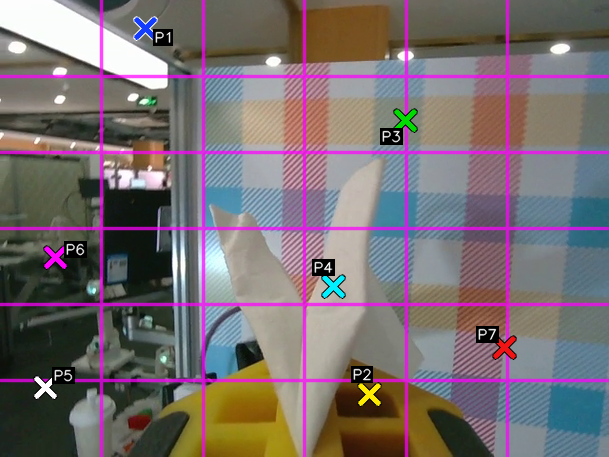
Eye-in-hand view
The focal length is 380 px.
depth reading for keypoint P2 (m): 0.07
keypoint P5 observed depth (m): 2.43
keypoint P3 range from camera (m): 0.69
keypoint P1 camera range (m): 2.91
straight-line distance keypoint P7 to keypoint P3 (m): 0.46
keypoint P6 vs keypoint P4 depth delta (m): 3.16
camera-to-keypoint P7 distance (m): 0.70
